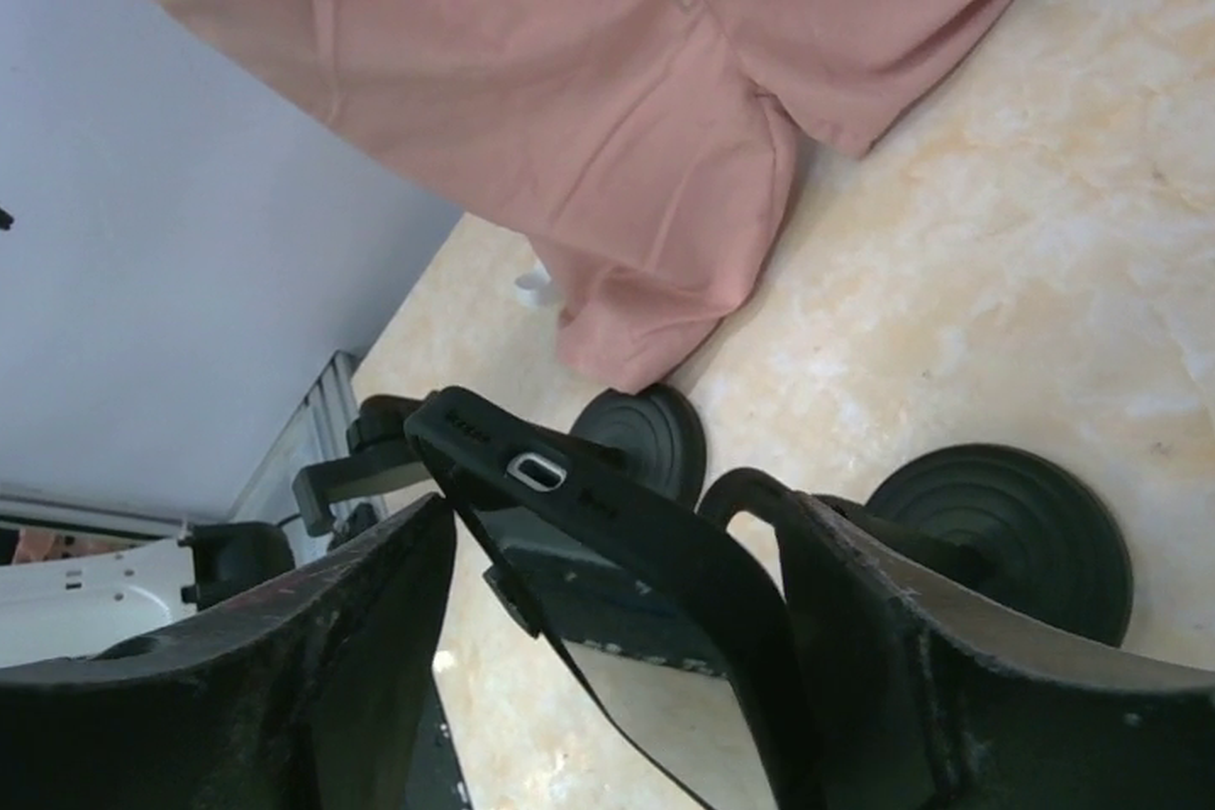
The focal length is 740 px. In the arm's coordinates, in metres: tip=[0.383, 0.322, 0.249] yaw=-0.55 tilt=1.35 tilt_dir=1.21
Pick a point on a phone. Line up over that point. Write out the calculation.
Phone: pixel (597, 509)
Spot straight below the gripper: (616, 512)
Offset right in the image ≈ 0.023 m (as if seen from straight overhead; perspective puts the point's pixel left of the landing spot)
Offset up in the image ≈ -0.011 m
Image right, in the arm's axes = (cos(yaw), sin(yaw)) = (cos(-0.55), sin(-0.55)) = (0.853, -0.523)
Image up, in the arm's axes = (-sin(yaw), cos(yaw)) = (0.523, 0.853)
Move = offset right × image right + offset up × image up = 0.023 × (0.853, -0.523) + (-0.011) × (0.523, 0.853) = (0.014, -0.021) m
New position = tip + move = (0.383, 0.322) + (0.014, -0.021) = (0.397, 0.301) m
Length of the move = √(0.014² + (-0.021)²) = 0.025 m
Lined up to begin with (within 0.02 m)? 0.025 ≥ 0.02, so no
